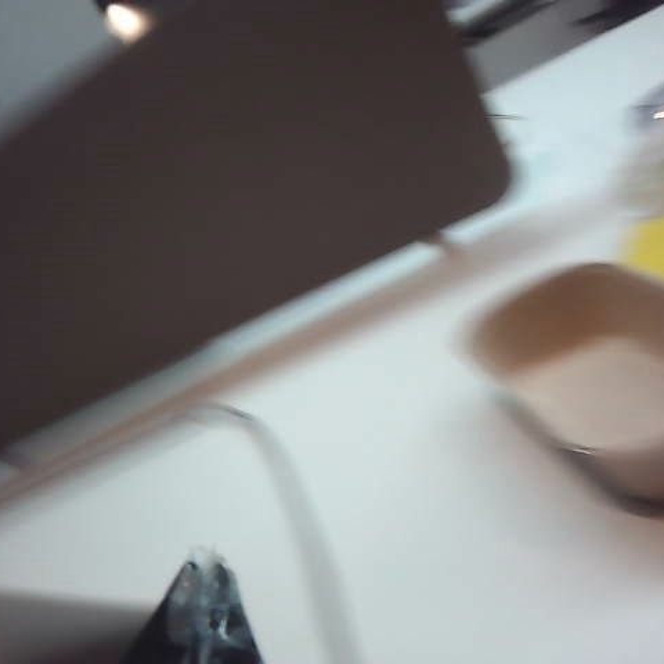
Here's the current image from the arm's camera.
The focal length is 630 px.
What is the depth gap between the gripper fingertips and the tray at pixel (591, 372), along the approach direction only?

24.9 cm

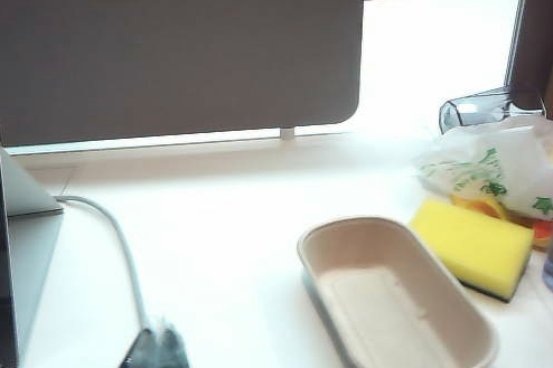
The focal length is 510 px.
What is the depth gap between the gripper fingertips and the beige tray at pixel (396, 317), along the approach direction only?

24.7 cm

